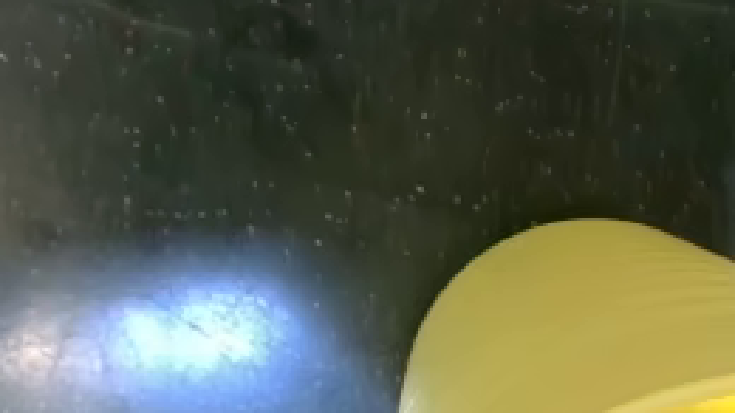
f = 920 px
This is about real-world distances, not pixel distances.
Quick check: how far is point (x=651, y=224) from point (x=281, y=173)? roughly 2.5 inches
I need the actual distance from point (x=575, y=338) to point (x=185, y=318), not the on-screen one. roughly 2.8 inches
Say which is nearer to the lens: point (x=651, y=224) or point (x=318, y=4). point (x=318, y=4)
